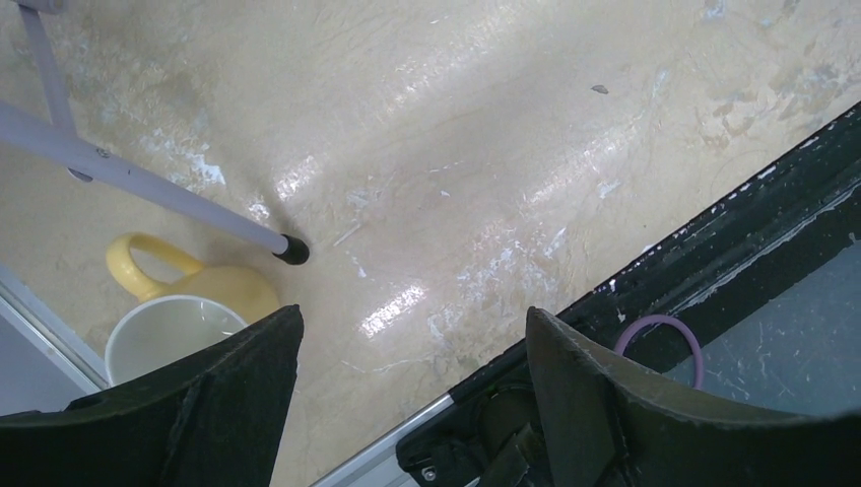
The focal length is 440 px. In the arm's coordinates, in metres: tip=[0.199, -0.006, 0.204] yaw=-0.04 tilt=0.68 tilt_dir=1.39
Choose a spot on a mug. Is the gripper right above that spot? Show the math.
Mug: pixel (235, 286)
Spot straight below the gripper: (396, 234)
Error right in the image ≈ -0.107 m
Error up in the image ≈ -0.026 m
Image right, in the arm's axes = (cos(yaw), sin(yaw)) = (cos(-0.04), sin(-0.04)) = (0.999, -0.040)
Image up, in the arm's axes = (-sin(yaw), cos(yaw)) = (0.040, 0.999)
Move = error right × image right + error up × image up = -0.107 × (0.999, -0.040) + (-0.026) × (0.040, 0.999) = (-0.108, -0.022) m
New position = tip + move = (0.199, -0.006) + (-0.108, -0.022) = (0.091, -0.028) m
Distance to move = √((-0.108)² + (-0.022)²) = 0.110 m
Lined up (within 0.02 m)? 0.110 ≥ 0.02, so no
